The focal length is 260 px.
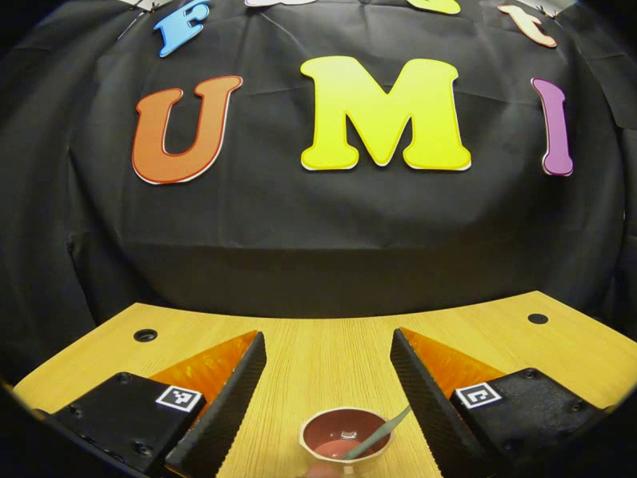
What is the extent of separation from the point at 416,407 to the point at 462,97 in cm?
59.7

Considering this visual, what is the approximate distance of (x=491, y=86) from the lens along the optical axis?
15.57 inches

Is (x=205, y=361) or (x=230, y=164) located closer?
(x=205, y=361)

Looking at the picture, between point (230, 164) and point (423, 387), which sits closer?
point (423, 387)

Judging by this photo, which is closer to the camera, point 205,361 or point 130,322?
point 205,361

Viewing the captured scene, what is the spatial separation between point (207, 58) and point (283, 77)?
0.226 m

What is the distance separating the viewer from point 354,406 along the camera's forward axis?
0.257 m

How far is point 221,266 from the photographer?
47.8cm

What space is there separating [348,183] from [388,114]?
175 mm

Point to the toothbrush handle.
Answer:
(389,427)

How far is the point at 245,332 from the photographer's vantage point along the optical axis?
434 mm

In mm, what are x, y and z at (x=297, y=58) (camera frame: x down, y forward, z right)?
(-433, 412, -51)

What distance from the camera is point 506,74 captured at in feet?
1.267

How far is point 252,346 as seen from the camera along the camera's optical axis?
12.5 centimetres

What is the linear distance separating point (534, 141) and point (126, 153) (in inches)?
37.92

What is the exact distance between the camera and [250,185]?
0.454 m

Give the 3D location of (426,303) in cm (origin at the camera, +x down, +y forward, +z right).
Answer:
(15.7, 49.6, 23.0)

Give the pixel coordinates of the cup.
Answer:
(345, 435)

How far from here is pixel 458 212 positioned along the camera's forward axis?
1.448 ft
